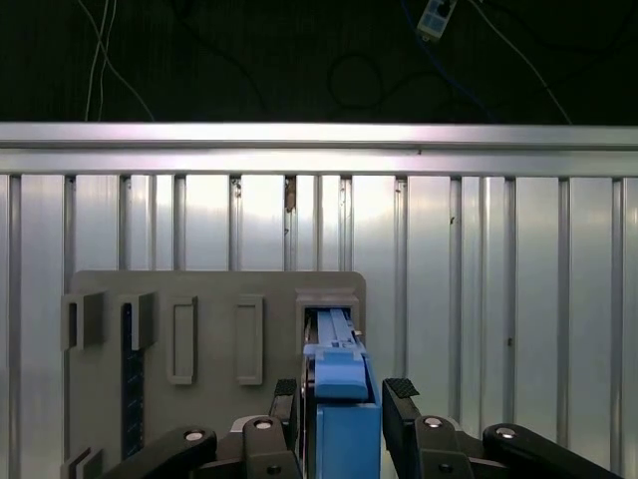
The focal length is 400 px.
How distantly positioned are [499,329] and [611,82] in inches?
47.91

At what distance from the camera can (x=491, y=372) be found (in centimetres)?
28.7

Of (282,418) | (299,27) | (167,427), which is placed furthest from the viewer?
(299,27)

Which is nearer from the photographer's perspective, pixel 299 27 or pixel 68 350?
pixel 68 350

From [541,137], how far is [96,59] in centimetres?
123.8

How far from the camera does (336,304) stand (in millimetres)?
241

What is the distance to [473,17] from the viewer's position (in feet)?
3.647

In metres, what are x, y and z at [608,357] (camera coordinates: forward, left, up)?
(0.287, -0.214, -0.083)

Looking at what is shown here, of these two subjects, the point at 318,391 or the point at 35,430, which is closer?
the point at 318,391

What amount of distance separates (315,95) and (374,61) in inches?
7.54

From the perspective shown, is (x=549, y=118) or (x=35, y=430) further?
(x=549, y=118)

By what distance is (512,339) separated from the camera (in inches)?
11.35

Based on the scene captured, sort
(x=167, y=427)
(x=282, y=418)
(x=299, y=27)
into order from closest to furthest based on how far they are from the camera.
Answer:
1. (x=282, y=418)
2. (x=167, y=427)
3. (x=299, y=27)

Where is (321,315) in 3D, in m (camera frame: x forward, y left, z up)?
(0.227, -0.003, -0.041)

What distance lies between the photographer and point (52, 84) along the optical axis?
112.1 cm

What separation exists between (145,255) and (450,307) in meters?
0.225

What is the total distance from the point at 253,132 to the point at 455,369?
0.226 m

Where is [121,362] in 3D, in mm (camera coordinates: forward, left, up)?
(251, 125, -76)

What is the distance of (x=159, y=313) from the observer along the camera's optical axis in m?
0.275

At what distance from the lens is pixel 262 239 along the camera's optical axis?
28.6 centimetres

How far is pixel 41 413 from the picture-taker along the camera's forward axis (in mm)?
283

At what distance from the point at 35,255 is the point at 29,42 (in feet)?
3.929

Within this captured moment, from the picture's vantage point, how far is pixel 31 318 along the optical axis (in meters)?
0.284
